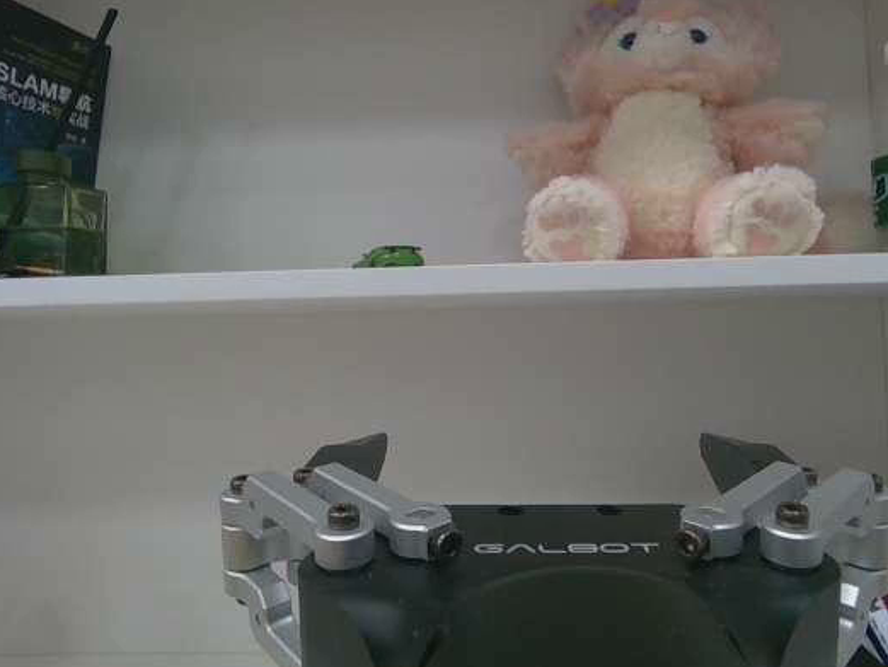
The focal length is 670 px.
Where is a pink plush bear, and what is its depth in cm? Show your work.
Pixel: (668, 168)
Endpoints: (557, 123), (823, 115)
Apparent size = √((823 - 557)² + (123 - 115)²) = 266 px
Real size ≈ 20.8 cm
Distance from the camera = focal length × real size / apparent size = 670 × 20.8 / 266 = 52.4 cm
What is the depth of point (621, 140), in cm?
53.6
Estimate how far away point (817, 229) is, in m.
0.431
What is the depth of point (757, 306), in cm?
64.1
